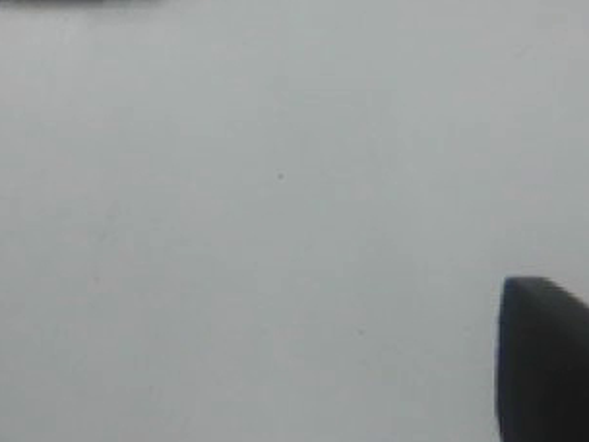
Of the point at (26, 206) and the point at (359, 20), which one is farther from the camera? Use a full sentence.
Comparing how far the point at (359, 20) and the point at (26, 206) are from the camera, the farther is the point at (359, 20).
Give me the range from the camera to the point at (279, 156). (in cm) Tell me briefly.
The depth at the point at (279, 156) is 46.1 centimetres.
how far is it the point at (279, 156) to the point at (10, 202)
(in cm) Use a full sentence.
The Euclidean distance from the point at (279, 156) to the point at (10, 202) measures 12.8 centimetres.
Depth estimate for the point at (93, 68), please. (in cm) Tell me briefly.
The point at (93, 68) is at a depth of 49.4 centimetres.
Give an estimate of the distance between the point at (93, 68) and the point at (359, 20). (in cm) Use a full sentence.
The straight-line distance between the point at (93, 68) and the point at (359, 20) is 14.4 centimetres.
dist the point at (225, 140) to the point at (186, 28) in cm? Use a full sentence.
A string stretched from the point at (225, 140) to the point at (186, 28) would measure 8.4 centimetres.
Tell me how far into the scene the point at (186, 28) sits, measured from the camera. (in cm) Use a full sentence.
The point at (186, 28) appears at a camera distance of 51.2 centimetres.
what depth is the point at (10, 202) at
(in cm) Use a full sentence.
Seen from the camera, the point at (10, 202) lies at a depth of 44.2 centimetres.
